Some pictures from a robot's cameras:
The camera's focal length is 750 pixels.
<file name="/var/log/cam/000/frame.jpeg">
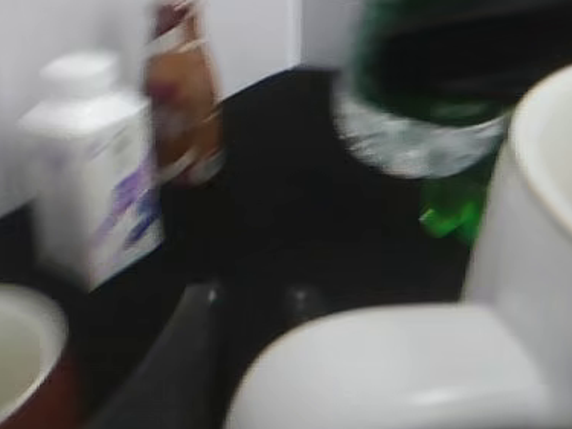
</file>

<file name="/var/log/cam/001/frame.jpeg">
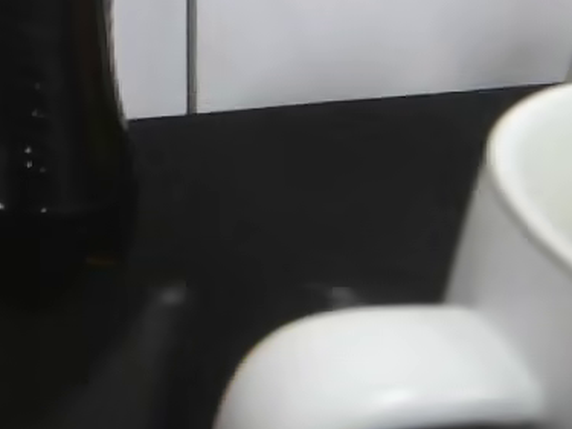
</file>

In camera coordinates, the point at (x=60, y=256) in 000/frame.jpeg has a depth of 437 mm.
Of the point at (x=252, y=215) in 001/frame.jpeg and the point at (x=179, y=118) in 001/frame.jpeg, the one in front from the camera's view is the point at (x=252, y=215) in 001/frame.jpeg.
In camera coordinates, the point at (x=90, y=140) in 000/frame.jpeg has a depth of 396 mm.
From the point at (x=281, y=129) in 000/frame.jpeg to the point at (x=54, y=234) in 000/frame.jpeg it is 252 mm.
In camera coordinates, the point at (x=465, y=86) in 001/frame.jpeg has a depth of 352 mm.
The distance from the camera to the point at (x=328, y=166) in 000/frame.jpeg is 563 mm.
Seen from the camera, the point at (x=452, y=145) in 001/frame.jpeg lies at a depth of 288 mm.
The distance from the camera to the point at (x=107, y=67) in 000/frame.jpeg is 423 mm.
